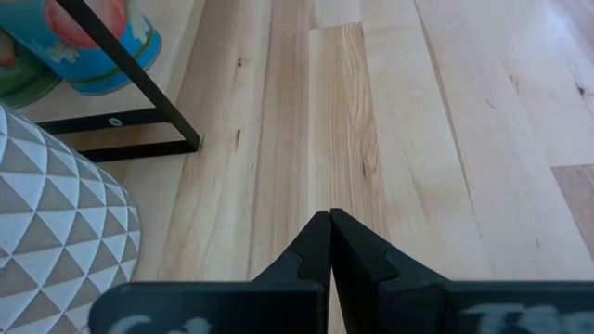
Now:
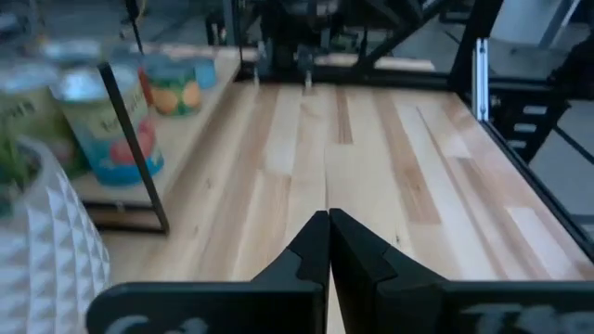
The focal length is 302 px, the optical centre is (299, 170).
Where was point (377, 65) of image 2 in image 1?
out of view
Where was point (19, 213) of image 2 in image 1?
out of view
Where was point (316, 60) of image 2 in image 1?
out of view
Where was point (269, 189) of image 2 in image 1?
[332, 52]
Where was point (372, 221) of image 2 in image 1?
[521, 68]
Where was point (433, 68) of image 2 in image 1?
out of view
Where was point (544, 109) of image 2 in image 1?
out of view
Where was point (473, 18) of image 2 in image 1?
out of view
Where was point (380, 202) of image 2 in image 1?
[527, 34]
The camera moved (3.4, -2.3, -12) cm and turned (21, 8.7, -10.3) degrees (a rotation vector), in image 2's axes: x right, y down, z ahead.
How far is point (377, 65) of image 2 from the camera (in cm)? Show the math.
In image 1: out of view, so can't triangulate
Depth by eye ≈ 66.7 cm
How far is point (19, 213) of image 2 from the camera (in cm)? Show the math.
In image 1: out of view, so can't triangulate
Depth by eye ≈ 16.9 cm
